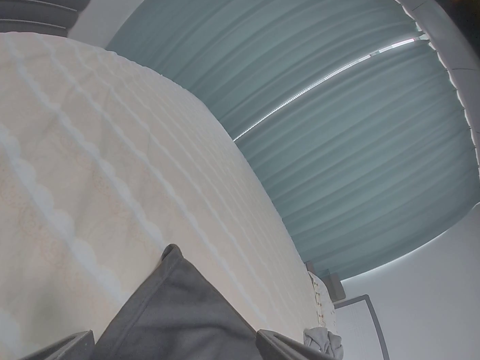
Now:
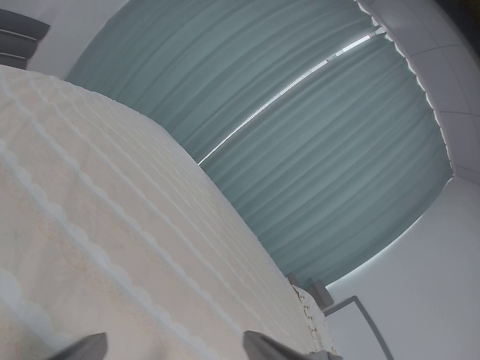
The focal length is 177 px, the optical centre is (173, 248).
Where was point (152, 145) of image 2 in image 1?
[195, 119]
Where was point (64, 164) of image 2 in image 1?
[140, 126]
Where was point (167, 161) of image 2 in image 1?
[207, 134]
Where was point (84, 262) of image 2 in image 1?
[160, 188]
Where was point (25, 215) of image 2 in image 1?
[125, 153]
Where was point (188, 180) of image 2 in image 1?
[223, 153]
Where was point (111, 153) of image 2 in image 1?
[167, 123]
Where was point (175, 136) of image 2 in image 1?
[213, 111]
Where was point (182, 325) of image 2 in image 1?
[214, 245]
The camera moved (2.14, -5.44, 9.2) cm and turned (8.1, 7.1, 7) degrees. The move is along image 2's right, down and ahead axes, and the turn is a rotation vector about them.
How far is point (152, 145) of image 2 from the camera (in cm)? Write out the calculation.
In image 1: (195, 119)
Lens distortion: too large to triangulate
Estimated depth: about 51.4 cm
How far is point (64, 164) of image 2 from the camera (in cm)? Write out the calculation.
In image 1: (140, 126)
Lens distortion: too large to triangulate
Estimated depth: about 18.2 cm
